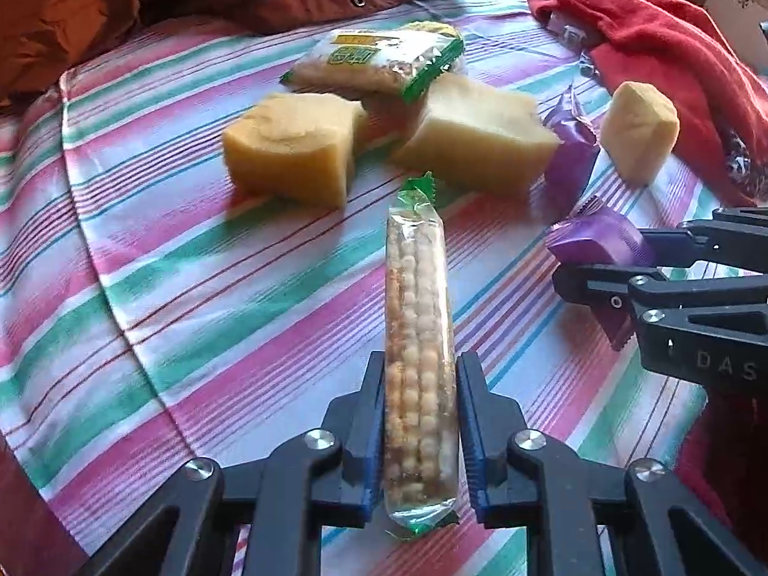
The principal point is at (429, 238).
**Determine the 3D coordinates of the big sponge in the camera frame, defined as x right, y up, z backward, and express them in m.**
(0.027, 0.060, -0.189)

